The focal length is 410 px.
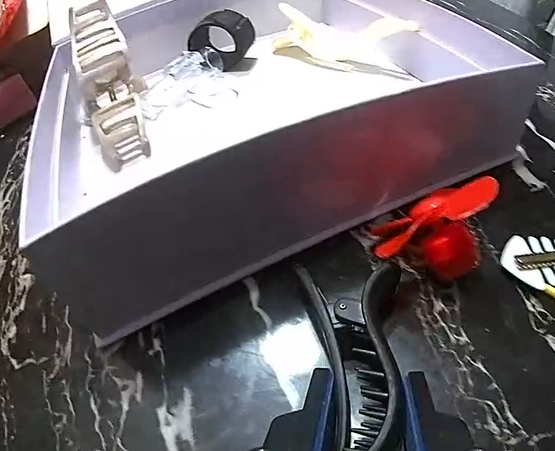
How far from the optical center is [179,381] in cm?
13.3

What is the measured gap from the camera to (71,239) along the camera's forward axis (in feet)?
0.371

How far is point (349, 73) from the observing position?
10.06 inches

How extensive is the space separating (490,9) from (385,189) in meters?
0.365

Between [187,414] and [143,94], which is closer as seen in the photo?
[187,414]

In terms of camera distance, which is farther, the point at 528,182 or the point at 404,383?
the point at 528,182

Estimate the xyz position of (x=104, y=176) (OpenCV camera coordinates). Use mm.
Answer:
(-98, -29, 213)

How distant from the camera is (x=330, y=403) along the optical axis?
0.322ft

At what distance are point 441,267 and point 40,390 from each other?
0.167 m

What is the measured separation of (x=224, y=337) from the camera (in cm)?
14.3

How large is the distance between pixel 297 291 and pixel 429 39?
0.571ft

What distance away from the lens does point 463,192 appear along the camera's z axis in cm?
12.9

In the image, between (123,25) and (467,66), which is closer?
(467,66)

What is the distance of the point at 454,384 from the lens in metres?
0.117

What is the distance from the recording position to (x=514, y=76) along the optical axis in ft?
0.479

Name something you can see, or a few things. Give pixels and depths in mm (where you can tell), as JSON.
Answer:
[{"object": "cream clip", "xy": [339, 41], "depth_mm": 293}, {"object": "long black hair clip", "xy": [375, 319], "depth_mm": 120}, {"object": "black marble table", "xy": [209, 377], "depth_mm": 133}, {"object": "black ring", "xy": [221, 38]}, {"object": "lavender box", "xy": [266, 198], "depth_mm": 138}]

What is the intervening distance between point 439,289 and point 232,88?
18.6 centimetres

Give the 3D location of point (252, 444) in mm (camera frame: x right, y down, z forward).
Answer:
(-11, 68, 115)
